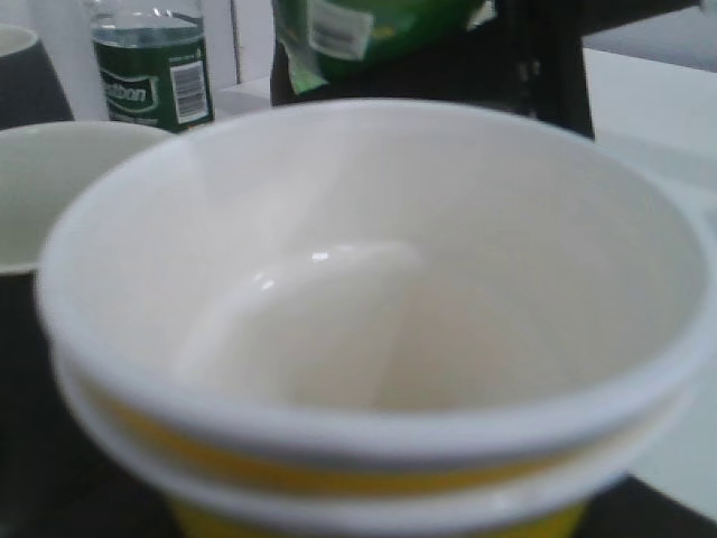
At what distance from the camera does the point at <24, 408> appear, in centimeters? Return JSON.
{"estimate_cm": 12.3}

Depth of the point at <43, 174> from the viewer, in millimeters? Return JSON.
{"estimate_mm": 166}

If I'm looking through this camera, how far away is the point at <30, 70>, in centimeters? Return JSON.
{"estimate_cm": 25.3}

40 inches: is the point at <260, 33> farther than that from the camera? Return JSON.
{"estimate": false}

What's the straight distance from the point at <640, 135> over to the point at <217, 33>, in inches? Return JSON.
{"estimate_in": 13.3}

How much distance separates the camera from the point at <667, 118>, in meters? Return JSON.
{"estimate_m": 0.440}

